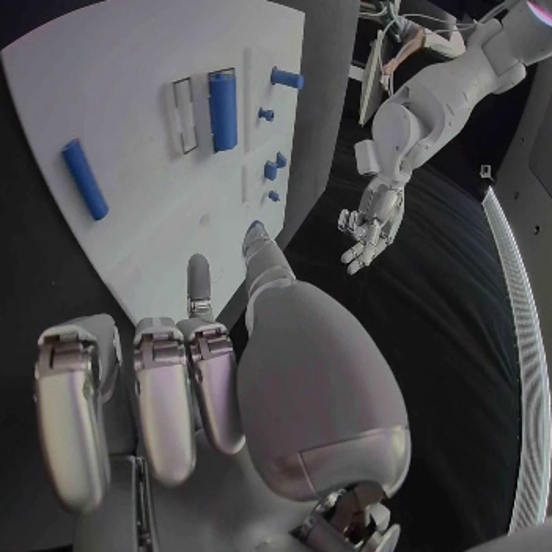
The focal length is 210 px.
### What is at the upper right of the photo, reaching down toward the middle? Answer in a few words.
A white robot arm and hand

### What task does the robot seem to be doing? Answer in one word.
Assembly

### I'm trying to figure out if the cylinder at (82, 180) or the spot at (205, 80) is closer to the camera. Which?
Of the cylinder at (82, 180) and the spot at (205, 80), the lower depth value goes to the cylinder at (82, 180).

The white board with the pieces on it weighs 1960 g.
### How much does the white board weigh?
The white board weighs 1960 g.

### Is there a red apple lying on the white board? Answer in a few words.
No, there isn't.

